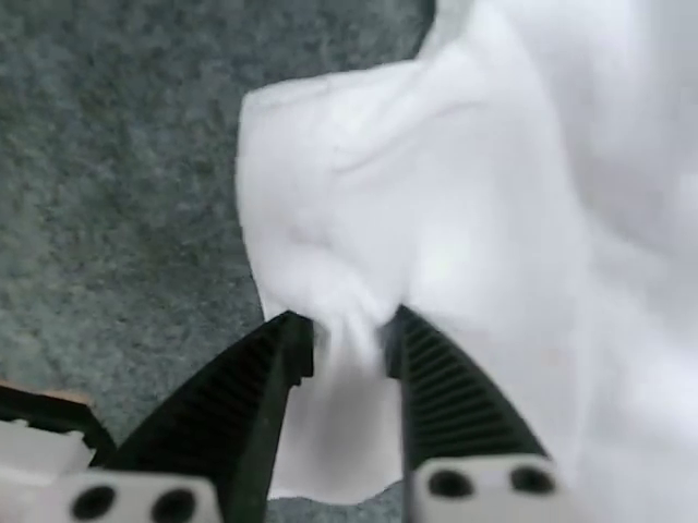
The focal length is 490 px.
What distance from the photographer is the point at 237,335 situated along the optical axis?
123 millimetres

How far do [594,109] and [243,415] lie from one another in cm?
8.6

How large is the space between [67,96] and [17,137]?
0.051ft

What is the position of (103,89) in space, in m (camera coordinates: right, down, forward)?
(-0.046, -0.032, 0.095)

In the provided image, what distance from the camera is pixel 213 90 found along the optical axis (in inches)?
3.67

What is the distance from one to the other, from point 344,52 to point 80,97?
0.052m

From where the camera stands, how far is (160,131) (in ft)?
0.323

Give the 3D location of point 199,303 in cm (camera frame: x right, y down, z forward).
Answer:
(-3.5, 1.2, 12.0)

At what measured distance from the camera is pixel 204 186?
104 mm

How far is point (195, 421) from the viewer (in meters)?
0.090

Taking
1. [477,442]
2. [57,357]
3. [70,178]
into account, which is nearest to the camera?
[477,442]

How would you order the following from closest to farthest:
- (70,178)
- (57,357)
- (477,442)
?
1. (477,442)
2. (70,178)
3. (57,357)

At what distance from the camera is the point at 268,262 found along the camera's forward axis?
0.112m

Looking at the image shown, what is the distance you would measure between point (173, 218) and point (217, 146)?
2.0cm

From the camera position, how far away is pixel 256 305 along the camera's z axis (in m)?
0.118

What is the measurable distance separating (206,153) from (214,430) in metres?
0.053

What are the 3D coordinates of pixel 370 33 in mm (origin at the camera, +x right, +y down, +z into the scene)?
(5, -39, 86)

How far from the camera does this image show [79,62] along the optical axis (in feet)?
0.305

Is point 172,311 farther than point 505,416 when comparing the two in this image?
Yes

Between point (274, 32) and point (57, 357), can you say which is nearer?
point (274, 32)

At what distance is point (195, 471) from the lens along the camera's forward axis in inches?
3.13

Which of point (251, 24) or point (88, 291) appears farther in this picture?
point (88, 291)

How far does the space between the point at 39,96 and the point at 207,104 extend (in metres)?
0.034
